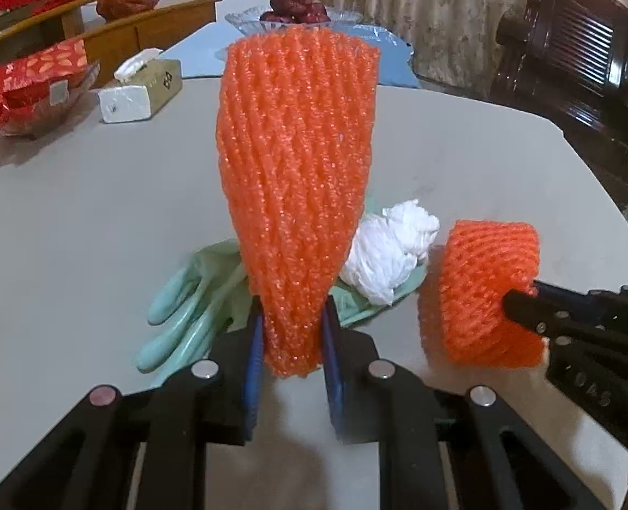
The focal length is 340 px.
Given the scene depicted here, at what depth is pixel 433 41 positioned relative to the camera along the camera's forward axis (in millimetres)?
1769

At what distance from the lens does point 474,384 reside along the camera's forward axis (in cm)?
18.5

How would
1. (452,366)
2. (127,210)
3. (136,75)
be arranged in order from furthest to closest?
(136,75), (127,210), (452,366)

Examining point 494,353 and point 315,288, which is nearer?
point 315,288

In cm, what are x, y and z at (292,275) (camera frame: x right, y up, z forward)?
(-0.7, -0.6, 10.3)

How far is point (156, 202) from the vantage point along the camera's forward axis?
28.4cm

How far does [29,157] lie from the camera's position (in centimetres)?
34.2

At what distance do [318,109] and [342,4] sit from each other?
8.170ft

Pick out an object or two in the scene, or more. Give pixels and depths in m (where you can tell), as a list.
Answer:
- tall orange foam net (297,173)
- table (17,217): 0.262 m

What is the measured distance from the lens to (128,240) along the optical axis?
9.89 inches

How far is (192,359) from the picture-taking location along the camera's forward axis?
0.175 meters

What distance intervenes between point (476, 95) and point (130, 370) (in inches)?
89.16

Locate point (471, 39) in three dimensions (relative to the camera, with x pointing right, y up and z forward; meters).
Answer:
(1.024, 1.320, 1.625)

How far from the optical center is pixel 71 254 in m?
0.237

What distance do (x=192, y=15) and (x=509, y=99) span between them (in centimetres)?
132.0

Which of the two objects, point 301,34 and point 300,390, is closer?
point 301,34

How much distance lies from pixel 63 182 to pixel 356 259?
0.343 m

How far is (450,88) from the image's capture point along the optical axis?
1.863 m
